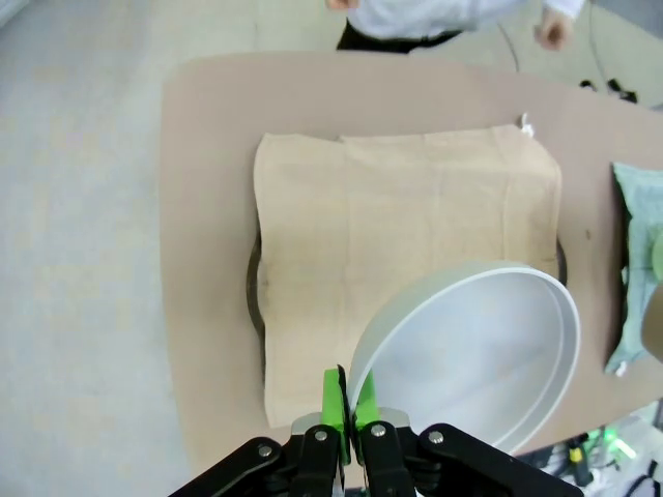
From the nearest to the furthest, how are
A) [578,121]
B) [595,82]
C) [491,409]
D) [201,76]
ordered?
[491,409] < [201,76] < [578,121] < [595,82]

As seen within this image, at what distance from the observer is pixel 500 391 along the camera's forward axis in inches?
7.04

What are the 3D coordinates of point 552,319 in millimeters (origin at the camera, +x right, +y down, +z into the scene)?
(113, 31, 163)

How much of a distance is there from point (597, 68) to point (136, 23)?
90.49 inches

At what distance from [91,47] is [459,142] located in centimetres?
134.6

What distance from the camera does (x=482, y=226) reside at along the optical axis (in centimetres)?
49.0

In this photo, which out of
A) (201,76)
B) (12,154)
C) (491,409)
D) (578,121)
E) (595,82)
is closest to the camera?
(491,409)

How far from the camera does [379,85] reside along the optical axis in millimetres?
456

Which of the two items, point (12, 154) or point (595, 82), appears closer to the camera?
point (12, 154)

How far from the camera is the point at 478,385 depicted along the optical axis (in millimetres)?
180

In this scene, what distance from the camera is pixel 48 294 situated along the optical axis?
103.2 centimetres

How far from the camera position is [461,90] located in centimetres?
47.9

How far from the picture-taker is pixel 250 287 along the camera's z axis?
0.440m

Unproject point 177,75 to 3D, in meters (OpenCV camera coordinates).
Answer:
(-0.185, -0.227, 0.409)

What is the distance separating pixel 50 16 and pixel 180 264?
1.518 meters

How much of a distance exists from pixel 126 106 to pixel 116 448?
4.017 feet

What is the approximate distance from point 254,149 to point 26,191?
113.3 cm

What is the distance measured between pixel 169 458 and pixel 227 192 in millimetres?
1175

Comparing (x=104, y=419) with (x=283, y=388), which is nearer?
(x=283, y=388)

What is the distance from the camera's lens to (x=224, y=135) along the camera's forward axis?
16.68 inches

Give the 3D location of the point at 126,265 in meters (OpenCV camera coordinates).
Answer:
(-0.648, 0.030, 1.111)

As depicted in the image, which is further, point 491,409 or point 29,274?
point 29,274

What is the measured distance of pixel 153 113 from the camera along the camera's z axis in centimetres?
111.9
